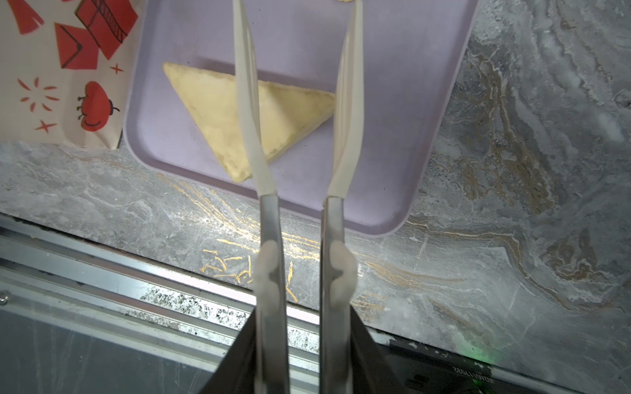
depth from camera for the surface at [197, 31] 201mm
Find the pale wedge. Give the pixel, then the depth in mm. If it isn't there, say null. [204, 102], 157mm
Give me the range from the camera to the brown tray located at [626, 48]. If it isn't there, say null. null
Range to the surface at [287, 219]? 219mm
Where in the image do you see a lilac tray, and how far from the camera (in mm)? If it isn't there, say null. [393, 102], 205mm
